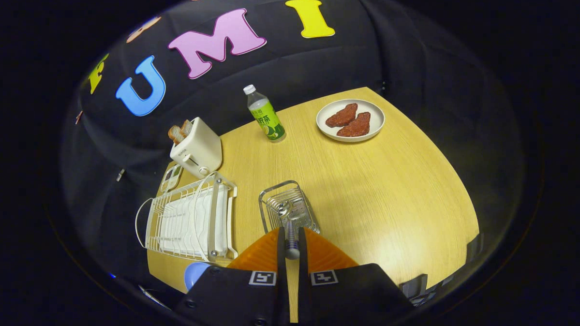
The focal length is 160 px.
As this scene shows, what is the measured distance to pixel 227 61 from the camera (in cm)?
47.8

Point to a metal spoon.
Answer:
(290, 229)

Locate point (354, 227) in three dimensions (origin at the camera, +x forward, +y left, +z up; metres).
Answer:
(0.252, -0.119, -0.135)

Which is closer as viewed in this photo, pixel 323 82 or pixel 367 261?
pixel 367 261

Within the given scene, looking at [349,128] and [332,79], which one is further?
[332,79]

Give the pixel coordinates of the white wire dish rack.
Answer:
(193, 223)

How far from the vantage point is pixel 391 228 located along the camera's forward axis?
0.723 feet

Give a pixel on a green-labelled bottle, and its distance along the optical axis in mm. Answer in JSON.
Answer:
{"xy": [266, 114], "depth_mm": 414}

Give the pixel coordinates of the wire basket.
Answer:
[270,200]

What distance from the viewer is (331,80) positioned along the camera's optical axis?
614 millimetres

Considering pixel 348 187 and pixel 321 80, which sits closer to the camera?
pixel 348 187

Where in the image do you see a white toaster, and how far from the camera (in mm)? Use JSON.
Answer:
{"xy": [196, 149], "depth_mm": 434}

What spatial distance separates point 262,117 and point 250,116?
1.042 ft

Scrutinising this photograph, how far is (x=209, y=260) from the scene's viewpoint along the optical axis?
0.704ft

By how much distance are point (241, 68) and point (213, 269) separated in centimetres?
70.3

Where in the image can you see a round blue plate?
(195, 275)

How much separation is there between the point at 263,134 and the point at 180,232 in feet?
1.630

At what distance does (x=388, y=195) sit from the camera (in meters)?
0.264

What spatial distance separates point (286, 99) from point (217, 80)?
32.8 centimetres

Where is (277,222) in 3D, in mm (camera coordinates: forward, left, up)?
(280, 23, -129)

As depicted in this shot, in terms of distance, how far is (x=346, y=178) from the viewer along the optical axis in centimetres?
32.7

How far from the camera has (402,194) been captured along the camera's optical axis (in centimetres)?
25.1

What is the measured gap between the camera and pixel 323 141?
1.401ft
